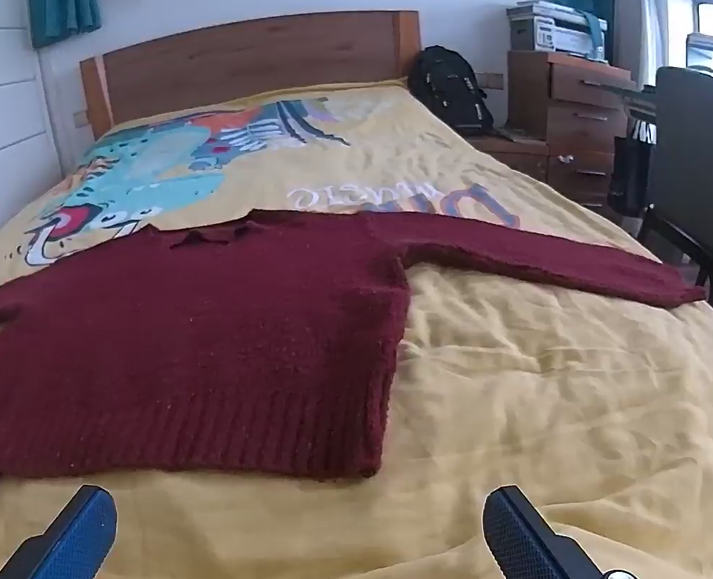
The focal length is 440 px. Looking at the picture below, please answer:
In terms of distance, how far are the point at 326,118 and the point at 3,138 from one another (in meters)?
1.364

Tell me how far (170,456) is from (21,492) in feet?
0.456

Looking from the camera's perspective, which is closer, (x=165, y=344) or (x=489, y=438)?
(x=489, y=438)

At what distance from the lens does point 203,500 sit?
0.829ft

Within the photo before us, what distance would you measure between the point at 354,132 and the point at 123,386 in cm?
116.8

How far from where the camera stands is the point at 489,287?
0.468m

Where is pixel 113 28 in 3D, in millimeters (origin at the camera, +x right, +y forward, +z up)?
(-1087, 1612, 1311)

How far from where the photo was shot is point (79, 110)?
1770 mm

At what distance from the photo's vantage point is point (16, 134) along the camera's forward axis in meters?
1.447

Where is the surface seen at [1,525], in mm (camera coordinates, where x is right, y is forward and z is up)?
(-274, 222, -174)

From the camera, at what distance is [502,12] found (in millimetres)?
1805

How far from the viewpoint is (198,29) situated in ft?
5.472

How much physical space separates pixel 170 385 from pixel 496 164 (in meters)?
0.964

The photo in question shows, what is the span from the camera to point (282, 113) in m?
1.535

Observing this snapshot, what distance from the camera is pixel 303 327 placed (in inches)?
15.89

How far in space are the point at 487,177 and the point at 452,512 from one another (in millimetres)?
789

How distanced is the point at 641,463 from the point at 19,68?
95.83 inches

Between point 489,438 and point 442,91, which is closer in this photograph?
point 489,438

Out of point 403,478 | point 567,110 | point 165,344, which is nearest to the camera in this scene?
point 403,478

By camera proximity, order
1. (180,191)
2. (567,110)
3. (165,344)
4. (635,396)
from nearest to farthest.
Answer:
1. (635,396)
2. (165,344)
3. (180,191)
4. (567,110)

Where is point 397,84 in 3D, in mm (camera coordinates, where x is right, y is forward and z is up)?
(198, 1815, 917)

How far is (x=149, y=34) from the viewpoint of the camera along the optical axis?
5.452ft

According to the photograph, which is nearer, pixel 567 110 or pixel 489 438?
pixel 489 438
